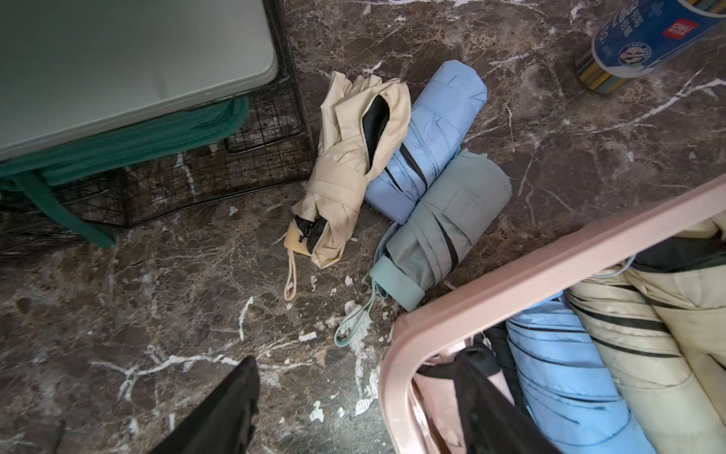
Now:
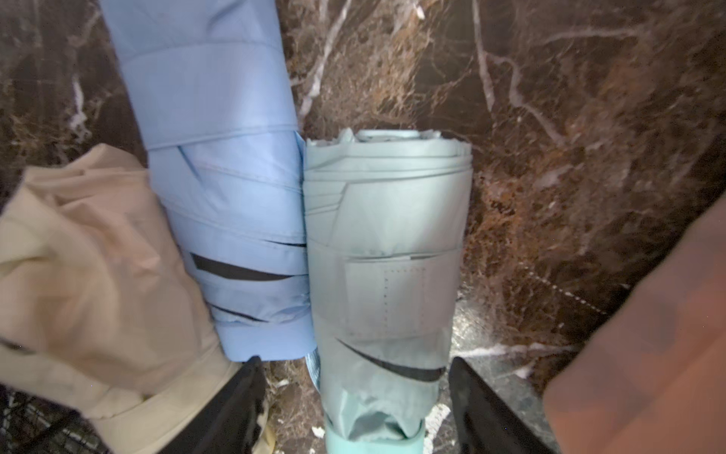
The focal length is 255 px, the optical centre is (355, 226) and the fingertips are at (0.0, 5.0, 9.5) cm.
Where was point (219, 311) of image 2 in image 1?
[385, 173]
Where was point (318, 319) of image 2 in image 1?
[423, 205]
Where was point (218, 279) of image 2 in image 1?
[402, 160]
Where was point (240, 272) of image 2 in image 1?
[413, 165]
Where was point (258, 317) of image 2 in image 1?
[400, 187]
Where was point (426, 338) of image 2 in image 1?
[466, 237]
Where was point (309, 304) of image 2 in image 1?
[420, 199]
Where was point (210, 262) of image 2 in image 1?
[406, 151]
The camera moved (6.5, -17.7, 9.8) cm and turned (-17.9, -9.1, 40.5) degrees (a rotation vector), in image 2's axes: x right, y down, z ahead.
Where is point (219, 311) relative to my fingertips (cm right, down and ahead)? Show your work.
Match in image 1: (385, 173)
Lens distortion: small
Without the rotation = (385, 173) rotated by (17.9, 9.1, -40.5) degrees = (352, 62)
Shift in y = 62 - 311 = -249 px
Pixels from centre = 62 - 226 = -164 px
Depth = (focal length * move down - pixels from centre * move ahead) / shift = (255 * (-17.7) - (-164) * 9.8) / (-249) = (-4513.5 - (-1607.2)) / (-249) = -2906.3 / (-249) = 11.7 cm
Right of the camera: about -6.3 cm
Down from the camera: about 3.7 cm
Offset = (right, down, depth) - fingertips = (-6.3, 3.7, 11.7) - (0.0, 5.0, 9.5) = (-6.3, -1.3, 2.2) cm
Would closing now pinch that exact spot? no
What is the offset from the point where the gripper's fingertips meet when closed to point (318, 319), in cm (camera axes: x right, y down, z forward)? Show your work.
Match in image 1: (423, 205)
Lens distortion: small
Without the rotation = (423, 205) rotated by (17.9, 9.1, -40.5) degrees = (410, 60)
Shift in y = 60 - 319 = -259 px
Pixels from centre = 60 - 226 = -166 px
Depth = (focal length * move down - pixels from centre * move ahead) / shift = (255 * (-17.7) - (-166) * 9.8) / (-259) = (-4513.5 - (-1626.8)) / (-259) = -2886.7 / (-259) = 11.1 cm
Right of the camera: about -1.6 cm
Down from the camera: about 3.8 cm
Offset = (right, down, depth) - fingertips = (-1.6, 3.8, 11.1) - (0.0, 5.0, 9.5) = (-1.6, -1.2, 1.6) cm
Would closing now pinch that exact spot? no
